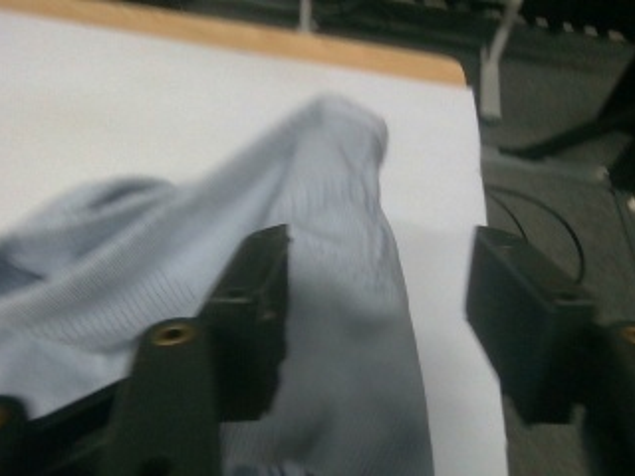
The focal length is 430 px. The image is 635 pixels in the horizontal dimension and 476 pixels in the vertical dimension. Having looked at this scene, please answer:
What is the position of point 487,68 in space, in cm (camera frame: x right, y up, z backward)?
(64.5, 64.5, -160.4)

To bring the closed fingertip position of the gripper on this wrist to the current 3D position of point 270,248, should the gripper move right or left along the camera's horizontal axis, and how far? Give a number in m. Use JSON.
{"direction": "left", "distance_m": 0.023}

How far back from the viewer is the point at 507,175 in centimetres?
129.4

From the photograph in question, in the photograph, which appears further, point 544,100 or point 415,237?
point 544,100

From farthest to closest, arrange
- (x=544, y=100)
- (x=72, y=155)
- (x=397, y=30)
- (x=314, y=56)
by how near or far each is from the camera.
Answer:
(x=397, y=30), (x=544, y=100), (x=314, y=56), (x=72, y=155)

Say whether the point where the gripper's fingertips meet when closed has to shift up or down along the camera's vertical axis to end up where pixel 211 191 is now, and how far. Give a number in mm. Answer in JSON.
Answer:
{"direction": "up", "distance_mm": 26}

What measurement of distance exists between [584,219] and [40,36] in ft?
4.243

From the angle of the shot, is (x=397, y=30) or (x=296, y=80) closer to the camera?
(x=296, y=80)

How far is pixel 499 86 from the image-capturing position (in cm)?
153.8

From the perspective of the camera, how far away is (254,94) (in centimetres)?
39.3

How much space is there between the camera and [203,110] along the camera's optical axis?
0.373m

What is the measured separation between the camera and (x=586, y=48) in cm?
186.5

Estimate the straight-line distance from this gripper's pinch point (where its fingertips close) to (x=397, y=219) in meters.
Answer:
0.200

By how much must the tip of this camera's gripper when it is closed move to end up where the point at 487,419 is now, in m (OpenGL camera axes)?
(0.075, -0.088, -0.109)

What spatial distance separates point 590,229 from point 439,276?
1.127 meters

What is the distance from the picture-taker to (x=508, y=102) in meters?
1.551

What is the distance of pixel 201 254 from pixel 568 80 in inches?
76.42

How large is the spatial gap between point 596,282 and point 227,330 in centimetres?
122.7

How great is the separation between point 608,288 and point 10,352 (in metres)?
1.222

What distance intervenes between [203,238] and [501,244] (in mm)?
124

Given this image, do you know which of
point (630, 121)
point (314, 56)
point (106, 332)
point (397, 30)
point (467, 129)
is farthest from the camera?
point (397, 30)

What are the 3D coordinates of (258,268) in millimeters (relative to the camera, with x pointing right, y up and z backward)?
(-11, -6, -81)

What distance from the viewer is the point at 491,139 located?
4.586ft

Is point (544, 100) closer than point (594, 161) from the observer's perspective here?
No

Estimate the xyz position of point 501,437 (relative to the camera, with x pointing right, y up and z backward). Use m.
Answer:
(0.094, -0.102, -0.216)

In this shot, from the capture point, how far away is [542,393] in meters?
0.071

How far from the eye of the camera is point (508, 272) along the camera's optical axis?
3.19 inches
